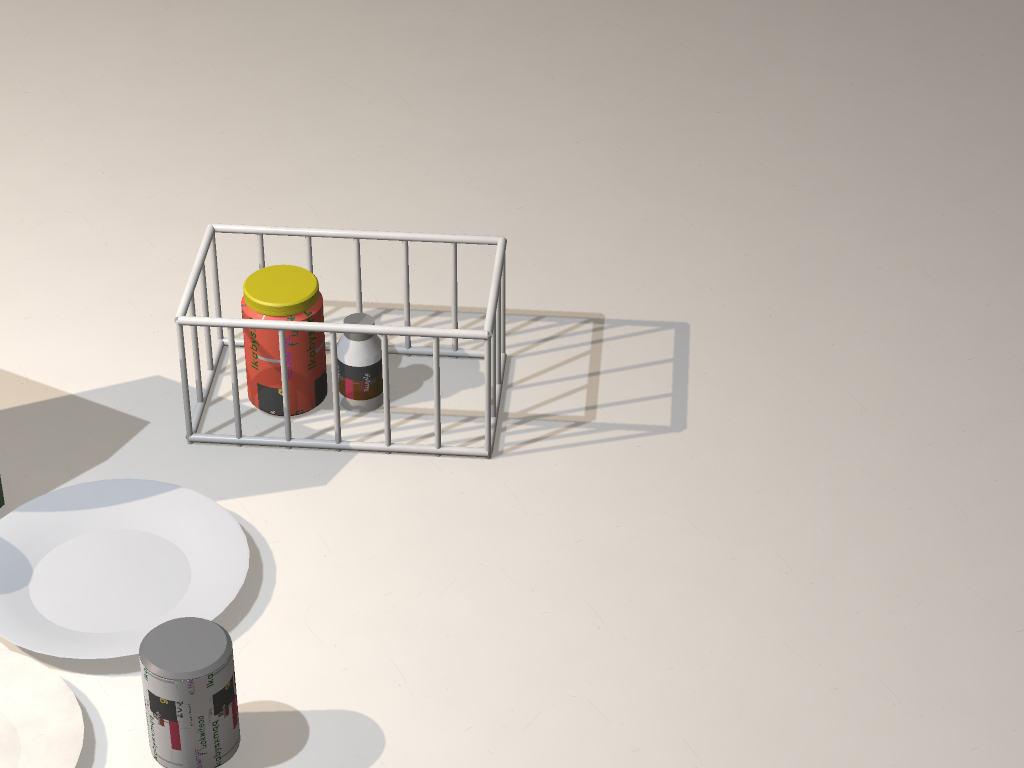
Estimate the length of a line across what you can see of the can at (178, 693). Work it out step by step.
Physical size ≈ 7.2 cm
Endpoints: (144, 697), (235, 689)
Size in the image = √((235 - 144)² + (697 - 689)²) = 91 px
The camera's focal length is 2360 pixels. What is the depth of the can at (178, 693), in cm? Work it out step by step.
Distance = focal length · physical size / size in the image = 2360 · 7.2 / 91 = 186.7 cm
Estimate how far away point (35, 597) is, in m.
2.090
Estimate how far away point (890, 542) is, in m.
2.162
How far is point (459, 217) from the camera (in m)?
2.624
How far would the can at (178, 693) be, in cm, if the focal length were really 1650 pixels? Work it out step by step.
Distance = focal length · physical size / size in the image = 1650 · 7.2 / 91 = 130.5 cm
